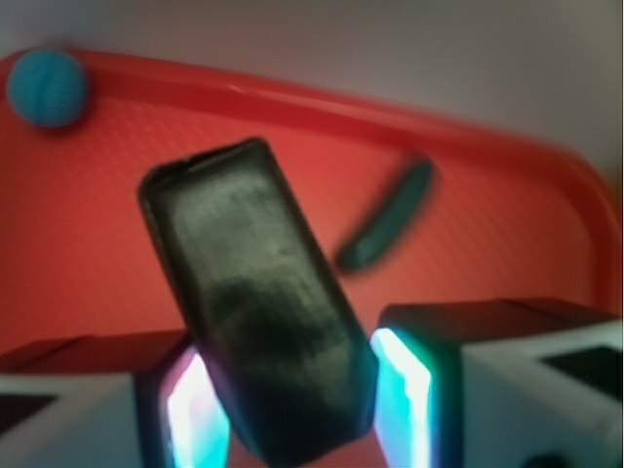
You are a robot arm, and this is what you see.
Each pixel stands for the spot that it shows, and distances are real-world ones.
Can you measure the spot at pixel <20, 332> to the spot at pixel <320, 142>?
Approximately 0.189 m
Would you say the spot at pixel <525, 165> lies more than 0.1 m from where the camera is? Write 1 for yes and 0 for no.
1
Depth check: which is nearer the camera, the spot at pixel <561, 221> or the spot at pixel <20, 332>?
The spot at pixel <20, 332>
